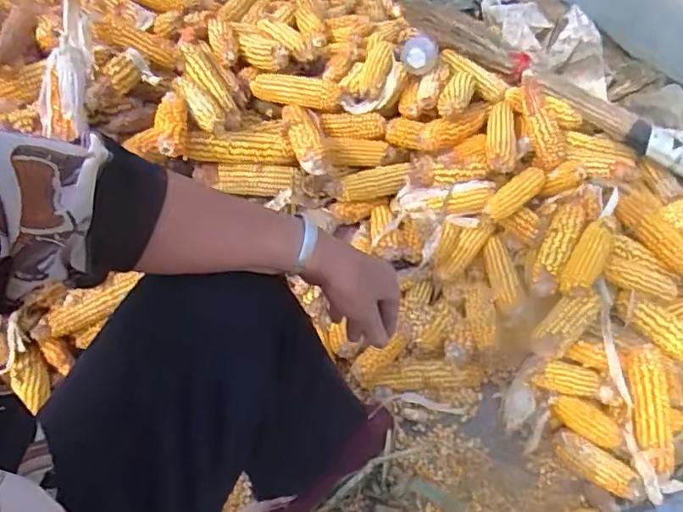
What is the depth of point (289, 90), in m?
0.915
